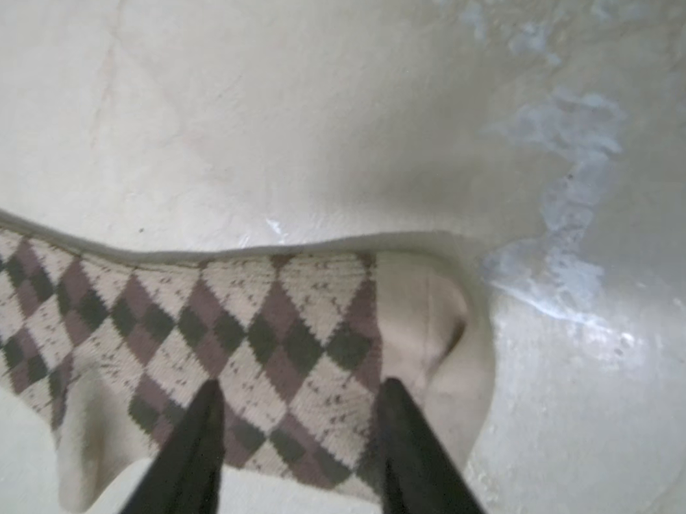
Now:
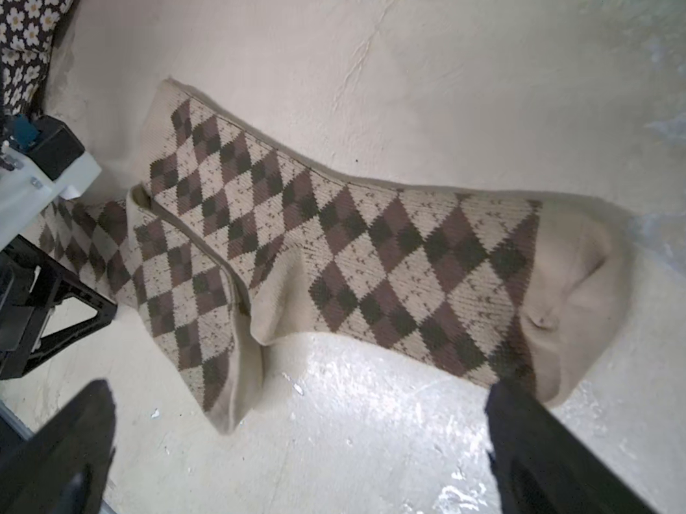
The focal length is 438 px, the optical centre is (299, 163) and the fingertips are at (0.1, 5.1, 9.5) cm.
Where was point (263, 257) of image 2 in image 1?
[58, 386]
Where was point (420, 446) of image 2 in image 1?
out of view
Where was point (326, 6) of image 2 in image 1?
[34, 9]
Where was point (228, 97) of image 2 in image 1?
out of view
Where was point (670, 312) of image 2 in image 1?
[545, 357]
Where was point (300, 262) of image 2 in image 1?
[104, 387]
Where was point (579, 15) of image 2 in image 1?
out of view
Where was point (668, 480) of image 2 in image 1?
out of view
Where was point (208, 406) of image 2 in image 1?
out of view
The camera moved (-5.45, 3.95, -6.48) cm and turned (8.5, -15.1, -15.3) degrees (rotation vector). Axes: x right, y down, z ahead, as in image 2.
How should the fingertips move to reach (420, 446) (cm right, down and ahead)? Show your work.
In image 1: out of view, so can't triangulate
Estimated depth ≈ 20.7 cm
Right of the camera ≈ 5.7 cm
Down from the camera ≈ 12.5 cm
Offset = (right, down, depth) - fingertips = (5.7, 12.5, 20.7) - (0.1, 5.1, 9.5) = (5.6, 7.4, 11.2) cm
Between the fingers? no
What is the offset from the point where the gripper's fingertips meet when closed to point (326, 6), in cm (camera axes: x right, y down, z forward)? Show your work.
In image 1: (34, 9)
Lens distortion: small
Without the rotation = (34, 9) rotated by (-8.5, 15.1, 15.3) degrees = (213, 49)
Parallax in x = 213 - 326 = -113 px
Pixels from centre = 213 - 299 = -86 px
Depth = (focal length × move right - pixels from centre × move ahead) / parallax = (438 × (-5.45) - (-86) × (-6.48)) / (-113) = (-2387.1 - 557.28) / (-113) = -2944.38 / (-113) = 26.1 cm
Right of the camera ≈ 1.6 cm
Down from the camera ≈ -8.7 cm
Offset = (right, down, depth) - fingertips = (1.6, -8.7, 26.1) - (0.1, 5.1, 9.5) = (1.5, -13.8, 16.6) cm
Between the fingers? no
